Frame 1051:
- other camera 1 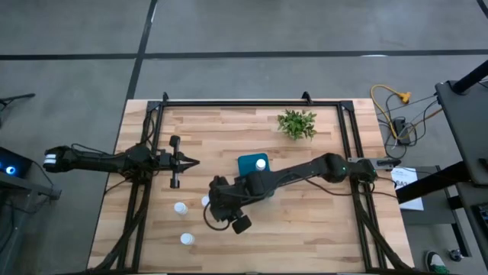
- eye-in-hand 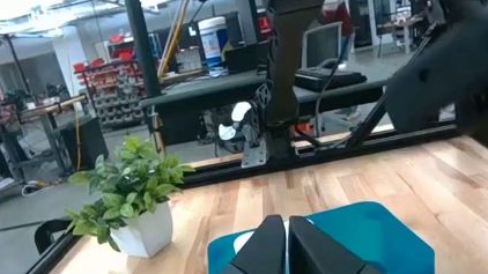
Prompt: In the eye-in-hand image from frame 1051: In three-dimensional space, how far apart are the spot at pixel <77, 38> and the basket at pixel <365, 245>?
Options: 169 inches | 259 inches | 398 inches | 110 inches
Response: 169 inches

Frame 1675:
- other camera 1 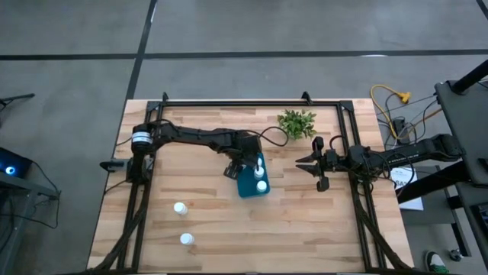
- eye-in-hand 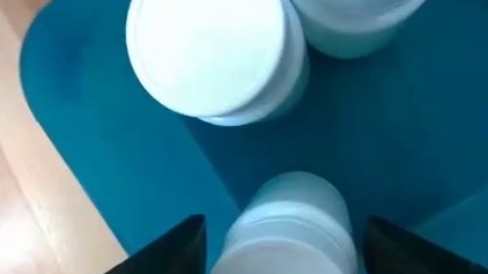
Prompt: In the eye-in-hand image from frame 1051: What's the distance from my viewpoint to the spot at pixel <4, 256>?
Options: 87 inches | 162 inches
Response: 87 inches

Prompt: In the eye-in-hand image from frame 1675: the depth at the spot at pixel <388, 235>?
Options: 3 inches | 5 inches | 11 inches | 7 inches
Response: 3 inches

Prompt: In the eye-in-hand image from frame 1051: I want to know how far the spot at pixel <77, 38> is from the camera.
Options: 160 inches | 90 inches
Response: 160 inches

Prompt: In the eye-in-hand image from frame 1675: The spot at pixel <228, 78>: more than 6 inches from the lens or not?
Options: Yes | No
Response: No

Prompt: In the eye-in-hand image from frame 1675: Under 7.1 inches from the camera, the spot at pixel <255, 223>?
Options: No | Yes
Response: Yes

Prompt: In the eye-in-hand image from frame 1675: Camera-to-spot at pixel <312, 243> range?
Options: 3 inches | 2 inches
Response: 3 inches

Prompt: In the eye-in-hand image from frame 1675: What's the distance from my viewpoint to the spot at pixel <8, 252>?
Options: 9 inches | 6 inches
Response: 6 inches

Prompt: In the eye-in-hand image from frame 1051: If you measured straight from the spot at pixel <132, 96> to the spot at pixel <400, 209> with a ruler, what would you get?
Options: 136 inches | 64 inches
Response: 136 inches

